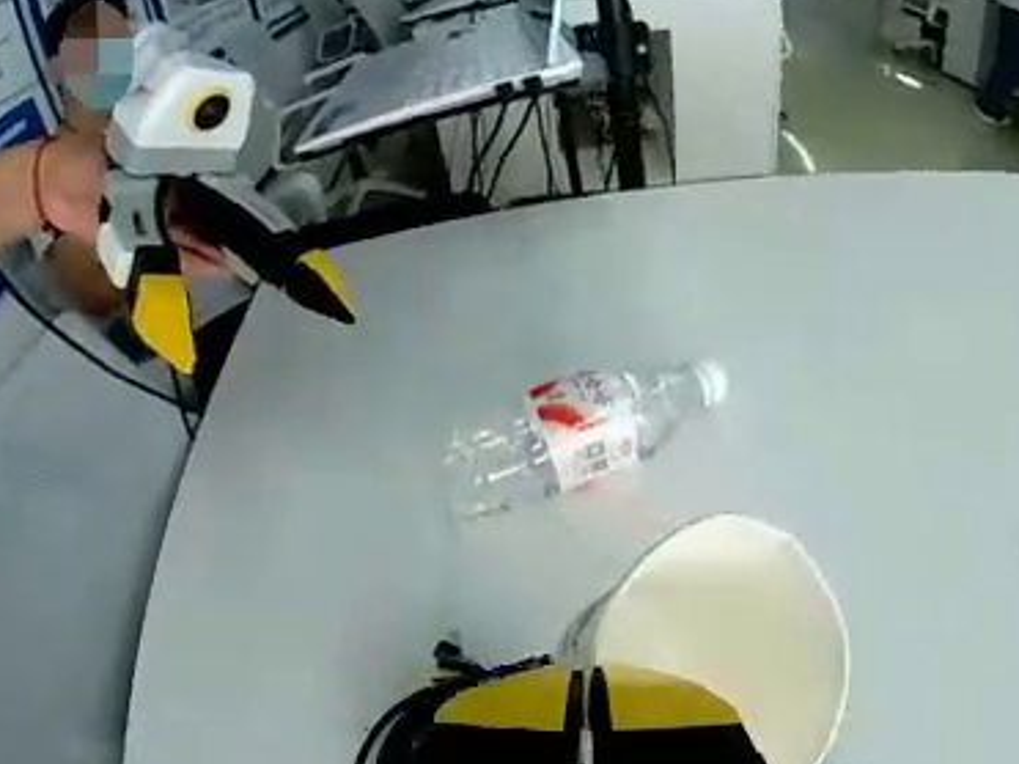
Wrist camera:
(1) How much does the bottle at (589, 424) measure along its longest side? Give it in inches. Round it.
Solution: 7 inches.
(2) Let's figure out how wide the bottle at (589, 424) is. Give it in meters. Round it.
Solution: 0.06 meters.
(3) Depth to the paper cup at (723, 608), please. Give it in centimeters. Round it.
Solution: 13 centimeters.
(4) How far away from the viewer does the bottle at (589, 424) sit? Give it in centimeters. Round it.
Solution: 30 centimeters.
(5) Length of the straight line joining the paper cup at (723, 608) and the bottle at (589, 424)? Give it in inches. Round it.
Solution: 7 inches.
